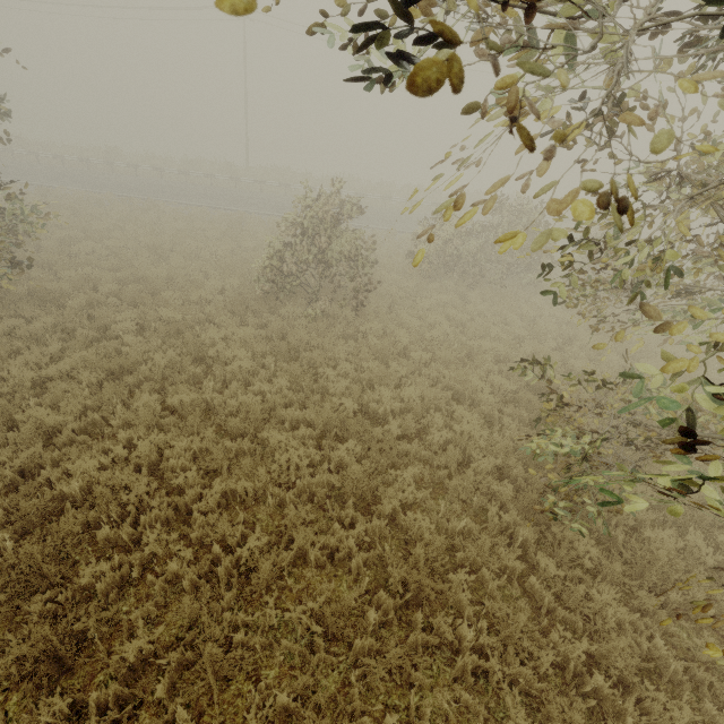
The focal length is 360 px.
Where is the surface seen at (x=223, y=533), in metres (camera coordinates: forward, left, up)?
(5.17, 1.98, -2.45)

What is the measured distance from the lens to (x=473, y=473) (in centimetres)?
615

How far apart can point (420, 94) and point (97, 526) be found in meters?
6.64

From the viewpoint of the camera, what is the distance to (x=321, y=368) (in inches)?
331

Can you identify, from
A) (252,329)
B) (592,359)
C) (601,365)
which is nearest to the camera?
(252,329)

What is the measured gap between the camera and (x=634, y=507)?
6.07ft

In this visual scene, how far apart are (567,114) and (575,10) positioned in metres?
1.73

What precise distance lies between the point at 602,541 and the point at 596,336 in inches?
288

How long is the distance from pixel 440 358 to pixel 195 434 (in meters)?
6.46

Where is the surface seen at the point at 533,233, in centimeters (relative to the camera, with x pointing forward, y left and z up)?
(1617, -766, 574)

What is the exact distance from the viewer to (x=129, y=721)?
142 inches

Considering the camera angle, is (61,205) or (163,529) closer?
(163,529)

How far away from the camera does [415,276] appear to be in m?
14.6

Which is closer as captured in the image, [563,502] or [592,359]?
[563,502]

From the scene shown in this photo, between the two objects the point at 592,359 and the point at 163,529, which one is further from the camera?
the point at 592,359

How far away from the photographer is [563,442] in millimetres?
4309

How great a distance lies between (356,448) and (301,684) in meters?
3.36

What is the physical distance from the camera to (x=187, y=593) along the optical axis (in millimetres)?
4398

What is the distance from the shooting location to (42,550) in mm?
4426

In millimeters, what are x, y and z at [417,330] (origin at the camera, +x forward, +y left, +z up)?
(11016, -1704, 947)

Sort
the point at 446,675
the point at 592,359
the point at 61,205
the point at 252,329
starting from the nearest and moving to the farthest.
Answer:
1. the point at 446,675
2. the point at 252,329
3. the point at 592,359
4. the point at 61,205
